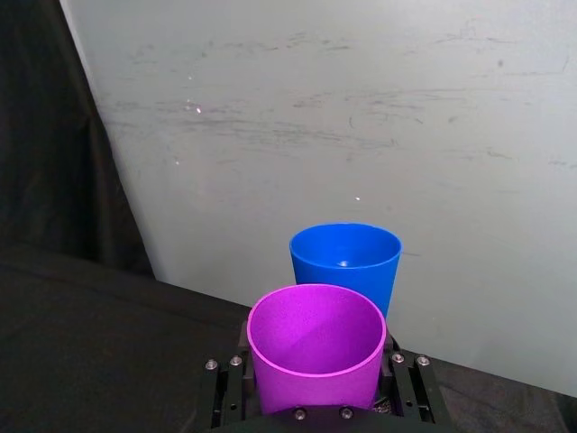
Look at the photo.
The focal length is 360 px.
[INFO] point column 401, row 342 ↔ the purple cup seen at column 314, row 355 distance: 595 mm
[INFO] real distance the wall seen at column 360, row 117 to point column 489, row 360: 474 mm
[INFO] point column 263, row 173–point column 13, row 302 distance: 426 mm
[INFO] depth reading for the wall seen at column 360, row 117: 540 mm
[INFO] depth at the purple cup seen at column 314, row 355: 163 mm
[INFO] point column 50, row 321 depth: 429 mm
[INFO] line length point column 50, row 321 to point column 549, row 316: 692 mm
